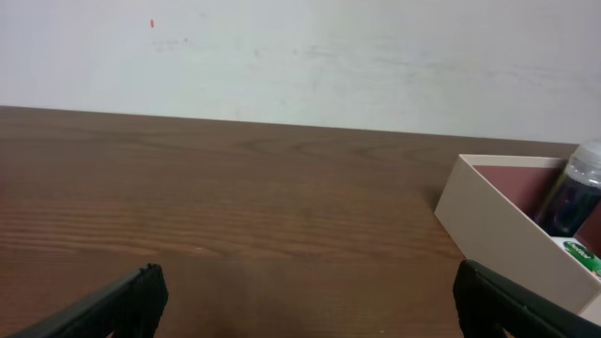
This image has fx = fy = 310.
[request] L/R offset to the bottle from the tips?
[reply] 12.3 inches right
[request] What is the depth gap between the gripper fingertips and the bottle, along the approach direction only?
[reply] Roughly 9.0 inches
